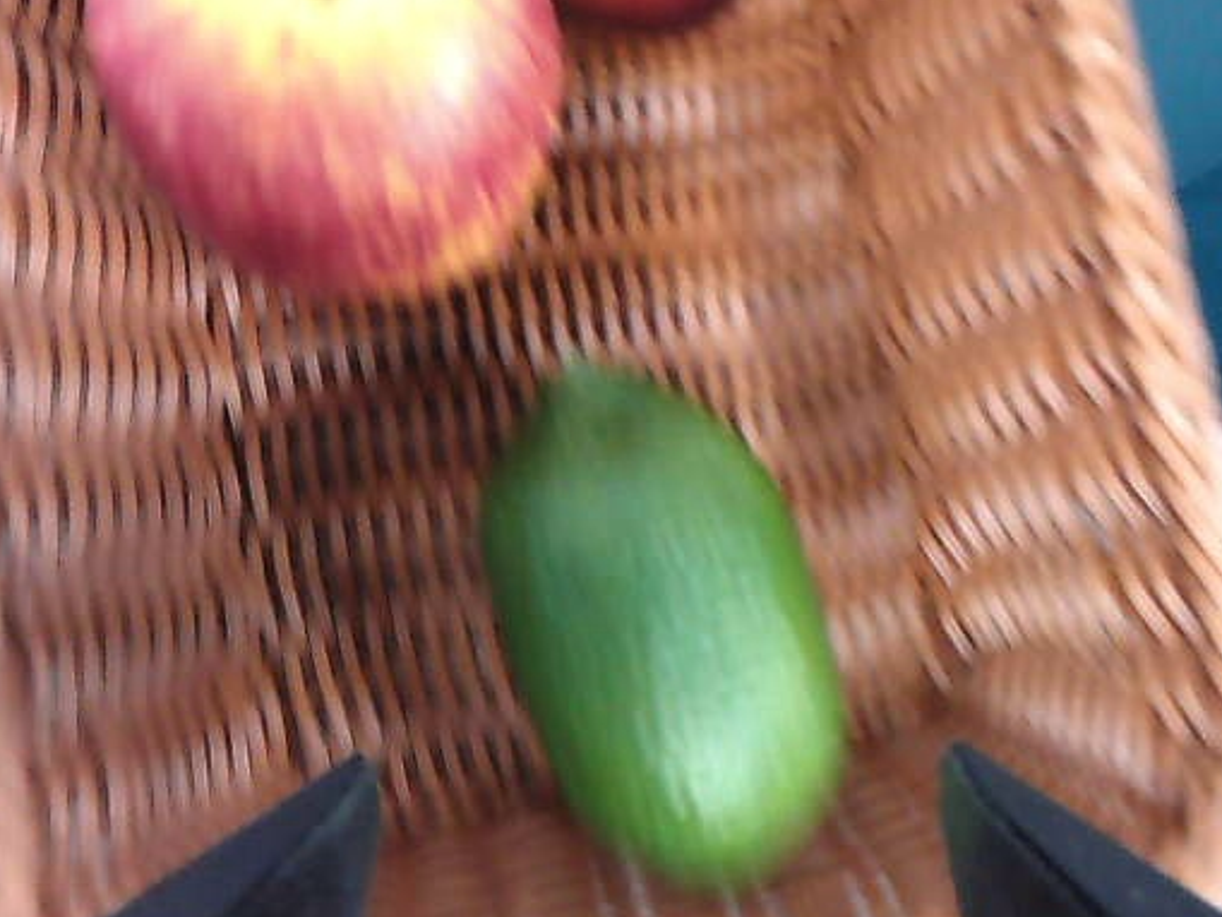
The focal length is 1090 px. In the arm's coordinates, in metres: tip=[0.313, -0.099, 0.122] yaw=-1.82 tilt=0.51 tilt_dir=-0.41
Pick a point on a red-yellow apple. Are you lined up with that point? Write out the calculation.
Red-yellow apple: pixel (322, 102)
Where the gripper would land: (647, 757)
Error right in the image: about -0.046 m
Error up in the image: about 0.091 m
Image right, in the arm's axes = (cos(yaw), sin(yaw)) = (cos(-1.82), sin(-1.82)) = (-0.247, -0.969)
Image up, in the arm's axes = (-sin(yaw), cos(yaw)) = (0.969, -0.247)
Move = error right * image right + error up * image up = -0.046 * (-0.247, -0.969) + 0.091 * (0.969, -0.247) = (0.100, 0.022) m
Goal = tip + move = (0.313, -0.099) + (0.100, 0.022) = (0.413, -0.077) m
Distance to move = sqrt(0.100^2 + 0.022^2) = 0.102 m
Lined up (within 0.02 m)? 0.102 >= 0.02, so no
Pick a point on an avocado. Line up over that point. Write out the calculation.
Avocado: pixel (661, 625)
Where the gripper would land: (647, 757)
Error right in the image: about 0.002 m
Error up in the image: about 0.020 m
Image right, in the arm's axes = (cos(yaw), sin(yaw)) = (cos(-1.82), sin(-1.82)) = (-0.247, -0.969)
Image up, in the arm's axes = (-sin(yaw), cos(yaw)) = (0.969, -0.247)
Move = error right * image right + error up * image up = 0.002 * (-0.247, -0.969) + 0.020 * (0.969, -0.247) = (0.019, -0.007) m
Goal = tip + move = (0.313, -0.099) + (0.019, -0.007) = (0.332, -0.106) m
Distance to move = sqrt(0.019^2 + (-0.007)^2) = 0.02025 m
Lined up before moving (within 0.02 m)? 0.02025 >= 0.02, so no
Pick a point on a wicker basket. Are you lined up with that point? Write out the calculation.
Wicker basket: pixel (1009, 426)
Where the gripper would land: (647, 757)
Error right in the image: about 0.067 m
Error up in the image: about 0.057 m
Image right, in the arm's axes = (cos(yaw), sin(yaw)) = (cos(-1.82), sin(-1.82)) = (-0.247, -0.969)
Image up, in the arm's axes = (-sin(yaw), cos(yaw)) = (0.969, -0.247)
Move = error right * image right + error up * image up = 0.067 * (-0.247, -0.969) + 0.057 * (0.969, -0.247) = (0.039, -0.079) m
Goal = tip + move = (0.313, -0.099) + (0.039, -0.079) = (0.352, -0.178) m
Distance to move = sqrt(0.039^2 + (-0.079)^2) = 0.088 m
Lined up (within 0.02 m)? 0.088 >= 0.02, so no
